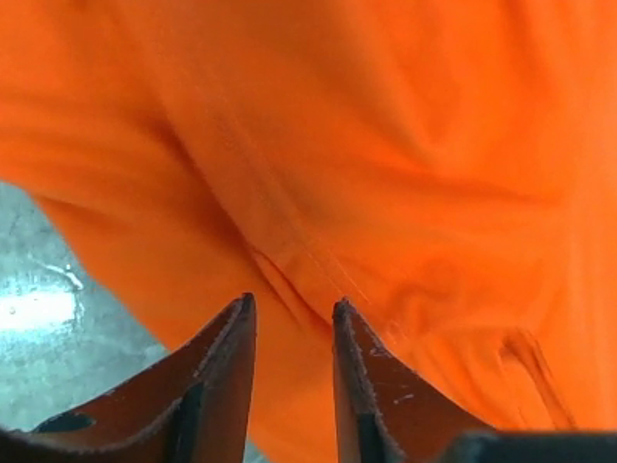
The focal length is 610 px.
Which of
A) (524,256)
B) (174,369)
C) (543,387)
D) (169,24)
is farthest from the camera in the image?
(543,387)

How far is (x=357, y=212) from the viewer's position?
208 mm

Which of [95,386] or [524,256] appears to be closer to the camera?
[95,386]

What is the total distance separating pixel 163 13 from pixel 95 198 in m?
0.06

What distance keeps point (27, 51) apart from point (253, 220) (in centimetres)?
8.2

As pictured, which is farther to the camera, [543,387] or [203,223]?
[543,387]

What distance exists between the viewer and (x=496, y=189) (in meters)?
0.22

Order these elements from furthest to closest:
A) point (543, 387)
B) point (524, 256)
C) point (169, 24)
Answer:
point (543, 387) > point (524, 256) > point (169, 24)

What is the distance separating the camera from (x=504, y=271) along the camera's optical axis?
233mm

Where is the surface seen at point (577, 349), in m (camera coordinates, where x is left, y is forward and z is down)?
(-0.116, 0.257, 0.051)

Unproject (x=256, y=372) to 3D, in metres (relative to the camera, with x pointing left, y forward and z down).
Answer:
(0.018, 0.214, 0.050)

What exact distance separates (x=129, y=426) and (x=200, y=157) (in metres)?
0.13

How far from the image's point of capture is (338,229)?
20.8 cm

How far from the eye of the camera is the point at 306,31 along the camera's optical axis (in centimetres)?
18.8

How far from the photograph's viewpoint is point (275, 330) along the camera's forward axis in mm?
213

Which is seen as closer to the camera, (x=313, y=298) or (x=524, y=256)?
(x=313, y=298)

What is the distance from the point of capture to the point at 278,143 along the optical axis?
0.645ft

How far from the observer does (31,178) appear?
0.582 ft

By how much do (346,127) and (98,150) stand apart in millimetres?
78

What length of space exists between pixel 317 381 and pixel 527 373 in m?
0.09

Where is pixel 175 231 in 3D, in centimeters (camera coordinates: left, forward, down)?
(4.2, 19.2, 0.0)

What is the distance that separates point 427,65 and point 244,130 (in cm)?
6.6

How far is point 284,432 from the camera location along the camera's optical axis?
0.735 ft
